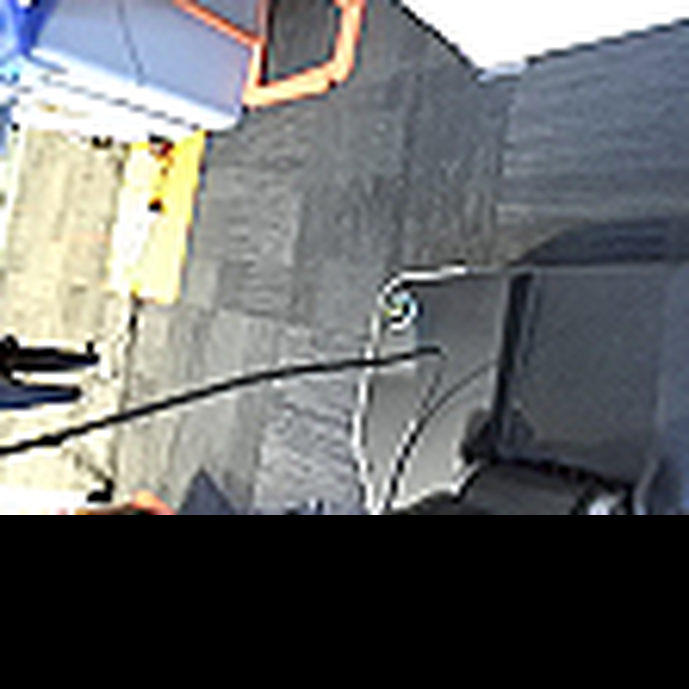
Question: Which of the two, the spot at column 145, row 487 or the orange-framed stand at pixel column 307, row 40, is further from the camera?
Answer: spot at column 145, row 487

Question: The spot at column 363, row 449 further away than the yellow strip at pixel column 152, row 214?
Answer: No

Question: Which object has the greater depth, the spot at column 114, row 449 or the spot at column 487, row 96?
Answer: spot at column 114, row 449

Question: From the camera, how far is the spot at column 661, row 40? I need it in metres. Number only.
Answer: 0.868

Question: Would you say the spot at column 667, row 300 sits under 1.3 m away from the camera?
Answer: Yes

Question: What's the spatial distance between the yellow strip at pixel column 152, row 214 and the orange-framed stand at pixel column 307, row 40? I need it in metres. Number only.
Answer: 0.895

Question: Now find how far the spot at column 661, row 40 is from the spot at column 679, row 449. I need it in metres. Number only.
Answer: 0.698

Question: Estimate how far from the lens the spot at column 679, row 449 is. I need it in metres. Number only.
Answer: 0.500

